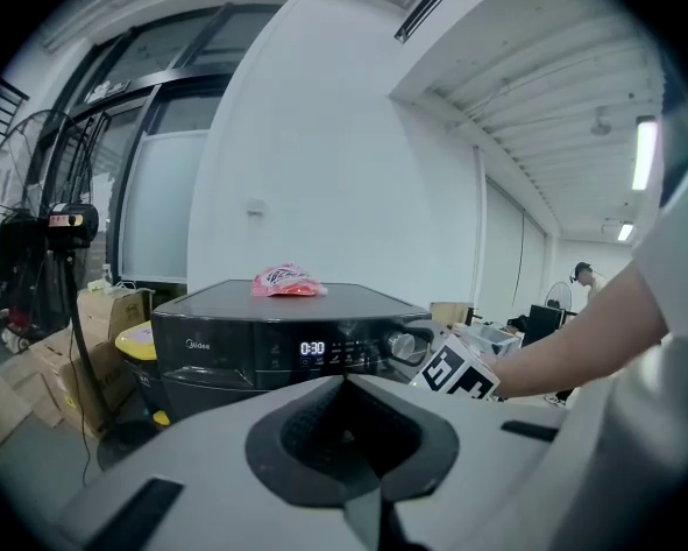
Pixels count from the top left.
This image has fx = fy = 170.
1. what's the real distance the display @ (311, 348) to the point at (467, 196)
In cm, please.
Approximately 191 cm.
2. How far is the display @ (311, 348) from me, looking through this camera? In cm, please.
Approximately 28 cm.
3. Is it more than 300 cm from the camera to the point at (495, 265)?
No.
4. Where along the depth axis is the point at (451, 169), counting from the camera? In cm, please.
Approximately 133 cm.
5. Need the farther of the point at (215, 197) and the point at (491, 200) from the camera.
The point at (491, 200).
